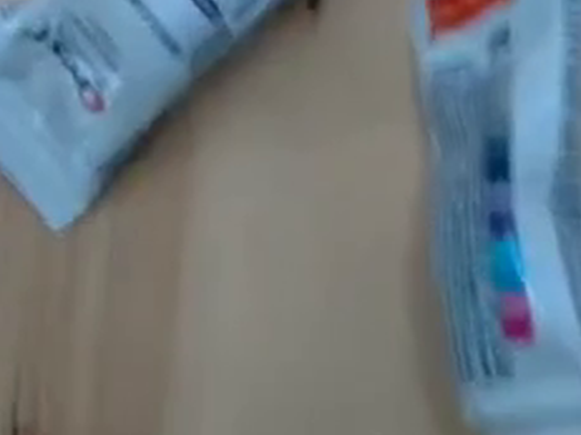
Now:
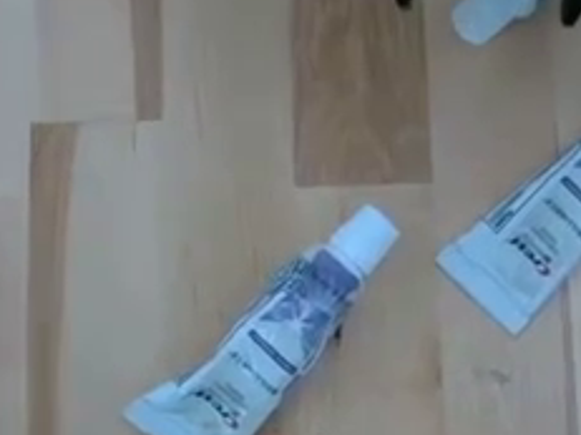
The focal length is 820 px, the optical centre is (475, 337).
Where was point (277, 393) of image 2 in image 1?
[183, 56]
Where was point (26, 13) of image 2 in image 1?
out of view
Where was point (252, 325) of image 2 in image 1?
out of view
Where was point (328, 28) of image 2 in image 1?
out of view
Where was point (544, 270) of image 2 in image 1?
out of view
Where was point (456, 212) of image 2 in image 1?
out of view
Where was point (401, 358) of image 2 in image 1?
[420, 54]
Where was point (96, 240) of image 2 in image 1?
out of view
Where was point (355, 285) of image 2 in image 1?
out of view
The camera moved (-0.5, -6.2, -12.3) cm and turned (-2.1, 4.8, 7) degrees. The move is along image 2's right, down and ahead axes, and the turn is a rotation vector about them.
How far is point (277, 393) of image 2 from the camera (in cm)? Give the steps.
Same point in image 1: (183, 56)
Lens distortion: small
Without the rotation = (183, 56) rotated by (2.1, -4.8, -7) degrees = (63, 55)
Disparity in y = 55 - 393 = -338 px
Pixels from centre = 55 - 337 = -282 px
Depth = (focal length * move down - pixels from centre * move ahead) / disparity = (820 * (-6.2) - (-282) * (-12.3)) / (-338) = (-5084 - 3468.6) / (-338) = -8552.6 / (-338) = 25.3 cm
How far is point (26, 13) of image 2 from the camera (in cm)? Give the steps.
Same point in image 1: out of view, so can't triangulate
Depth ~ 27.8 cm
